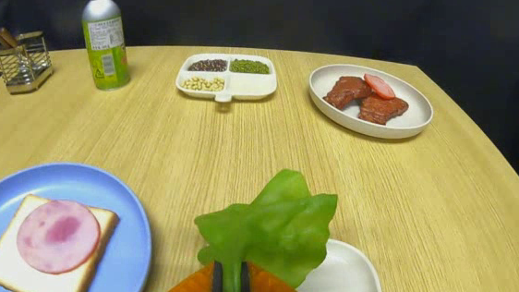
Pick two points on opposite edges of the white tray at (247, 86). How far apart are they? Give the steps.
True size ≈ 16.8 cm
Opposite edges: (175, 78), (276, 78)
Size in pixels = 276 - 175 = 101 px
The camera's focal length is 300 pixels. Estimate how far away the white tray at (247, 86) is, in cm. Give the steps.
Distance from the camera = focal length × true size / size in pixels = 300 × 16.8 / 101 = 49.9 cm
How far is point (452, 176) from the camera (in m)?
0.320
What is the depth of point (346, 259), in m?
0.220
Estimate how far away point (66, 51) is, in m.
0.673
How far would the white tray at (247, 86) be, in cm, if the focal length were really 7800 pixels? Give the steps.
Distance from the camera = focal length × true size / size in pixels = 7800 × 16.8 / 101 = 1297.4 cm
